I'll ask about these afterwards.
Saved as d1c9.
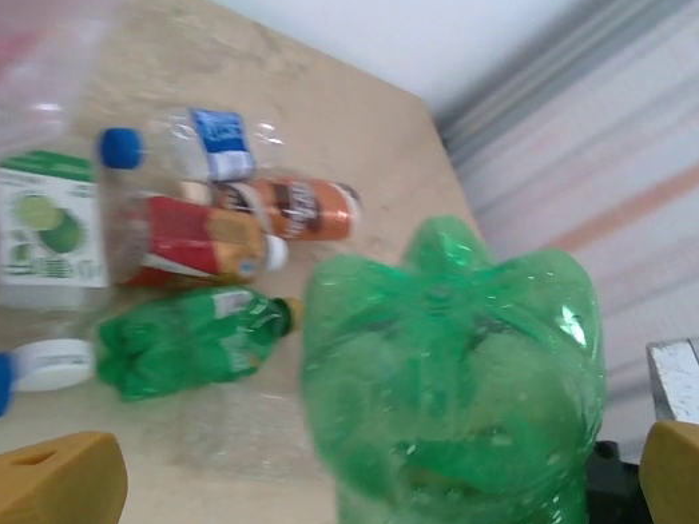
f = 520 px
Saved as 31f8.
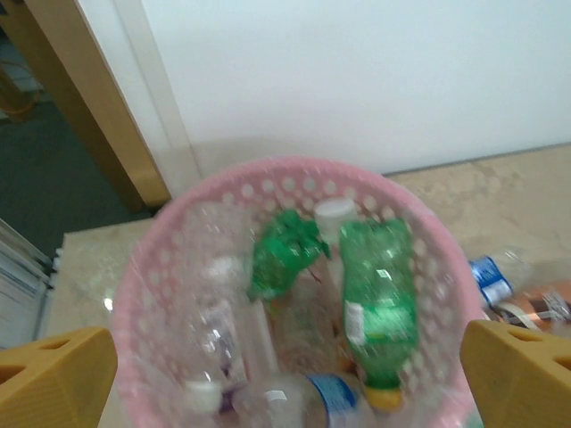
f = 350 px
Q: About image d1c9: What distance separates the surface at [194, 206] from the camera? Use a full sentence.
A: From the lens, the surface at [194, 206] is about 366 millimetres away.
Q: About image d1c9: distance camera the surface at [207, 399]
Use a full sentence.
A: From the lens, the surface at [207, 399] is about 371 millimetres away.
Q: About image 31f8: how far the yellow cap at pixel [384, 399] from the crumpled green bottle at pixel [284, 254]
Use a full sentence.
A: Between the yellow cap at pixel [384, 399] and the crumpled green bottle at pixel [284, 254], the distance is 149 millimetres.
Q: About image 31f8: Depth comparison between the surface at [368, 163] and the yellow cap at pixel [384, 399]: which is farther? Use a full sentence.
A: Ranking the surface at [368, 163] and the yellow cap at pixel [384, 399] by depth, the farther comes out as the surface at [368, 163].
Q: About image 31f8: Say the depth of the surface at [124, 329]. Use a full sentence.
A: From where the picture was taken, the surface at [124, 329] is about 240 millimetres away.
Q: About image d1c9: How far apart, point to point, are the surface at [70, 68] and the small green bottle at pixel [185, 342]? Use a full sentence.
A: Measured point to point, the surface at [70, 68] and the small green bottle at pixel [185, 342] are 171 millimetres apart.
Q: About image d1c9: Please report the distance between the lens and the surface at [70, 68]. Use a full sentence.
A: From the lens, the surface at [70, 68] is about 217 millimetres away.
